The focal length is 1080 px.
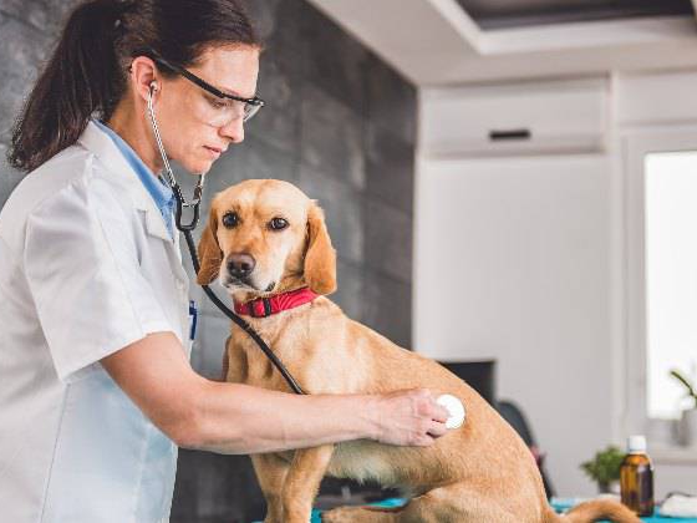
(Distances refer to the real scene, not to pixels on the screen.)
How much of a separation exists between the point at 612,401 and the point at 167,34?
14.0 feet

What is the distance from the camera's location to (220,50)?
4.54ft

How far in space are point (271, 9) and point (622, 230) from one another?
2284 millimetres

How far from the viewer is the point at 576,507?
184cm

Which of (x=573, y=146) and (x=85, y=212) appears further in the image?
(x=573, y=146)

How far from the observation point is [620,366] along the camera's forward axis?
17.4 ft

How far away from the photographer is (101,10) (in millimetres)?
1432

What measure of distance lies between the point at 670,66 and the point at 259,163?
7.73 ft

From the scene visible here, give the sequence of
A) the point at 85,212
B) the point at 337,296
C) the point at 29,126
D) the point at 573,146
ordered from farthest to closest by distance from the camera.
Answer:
1. the point at 573,146
2. the point at 337,296
3. the point at 29,126
4. the point at 85,212

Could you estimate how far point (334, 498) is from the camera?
3327 millimetres

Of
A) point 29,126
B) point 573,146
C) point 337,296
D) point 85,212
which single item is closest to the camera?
point 85,212

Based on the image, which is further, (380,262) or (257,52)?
(380,262)

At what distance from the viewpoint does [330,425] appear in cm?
128

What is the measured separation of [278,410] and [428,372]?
1.51 feet

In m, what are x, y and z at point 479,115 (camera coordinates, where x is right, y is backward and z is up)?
(0.68, -5.58, 0.75)

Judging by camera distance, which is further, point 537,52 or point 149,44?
point 537,52

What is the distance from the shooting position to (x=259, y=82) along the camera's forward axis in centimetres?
395

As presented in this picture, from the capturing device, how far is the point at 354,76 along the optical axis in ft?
16.0

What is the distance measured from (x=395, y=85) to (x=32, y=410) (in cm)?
433

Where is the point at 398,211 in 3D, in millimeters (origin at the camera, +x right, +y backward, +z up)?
(252, -5411, 252)

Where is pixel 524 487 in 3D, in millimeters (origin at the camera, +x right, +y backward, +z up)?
(267, -1639, -343)

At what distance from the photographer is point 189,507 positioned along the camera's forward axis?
365cm

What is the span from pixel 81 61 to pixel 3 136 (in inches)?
57.9
